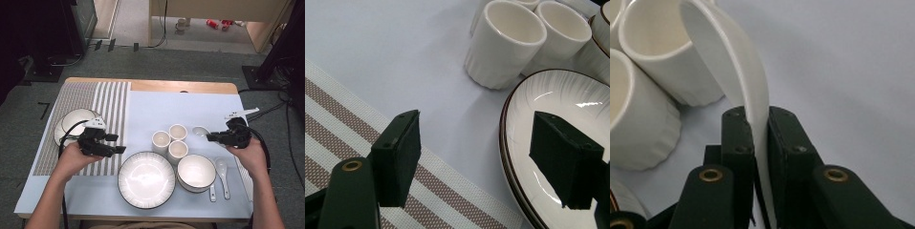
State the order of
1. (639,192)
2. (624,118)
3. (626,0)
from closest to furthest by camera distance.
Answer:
1. (624,118)
2. (626,0)
3. (639,192)

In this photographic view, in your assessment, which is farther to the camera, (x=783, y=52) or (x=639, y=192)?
(x=783, y=52)

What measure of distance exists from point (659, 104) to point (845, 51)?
135mm

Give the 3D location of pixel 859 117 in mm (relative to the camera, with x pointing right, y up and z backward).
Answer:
(62, -2, -189)

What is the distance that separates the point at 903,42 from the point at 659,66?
16.4 centimetres

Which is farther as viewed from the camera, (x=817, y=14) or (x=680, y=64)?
(x=817, y=14)

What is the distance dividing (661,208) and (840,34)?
181 millimetres

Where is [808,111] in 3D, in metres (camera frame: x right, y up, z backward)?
(0.031, 0.002, -0.196)

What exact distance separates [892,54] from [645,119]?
0.551 ft

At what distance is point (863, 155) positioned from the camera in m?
0.179

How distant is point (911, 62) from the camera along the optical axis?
196mm

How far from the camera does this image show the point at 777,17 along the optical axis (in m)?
0.232

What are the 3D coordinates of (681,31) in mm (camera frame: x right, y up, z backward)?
(-61, 63, -207)

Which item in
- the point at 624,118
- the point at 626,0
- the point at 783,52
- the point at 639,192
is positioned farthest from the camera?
the point at 783,52

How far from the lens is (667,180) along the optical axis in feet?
0.643

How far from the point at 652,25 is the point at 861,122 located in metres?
0.154

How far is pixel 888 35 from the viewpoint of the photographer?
20.7 cm

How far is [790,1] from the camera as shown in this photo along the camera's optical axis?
9.26 inches

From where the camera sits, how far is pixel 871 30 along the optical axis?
211 mm

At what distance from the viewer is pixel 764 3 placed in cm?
24.0

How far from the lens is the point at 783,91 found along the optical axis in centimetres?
20.5

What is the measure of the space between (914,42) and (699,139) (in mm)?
163
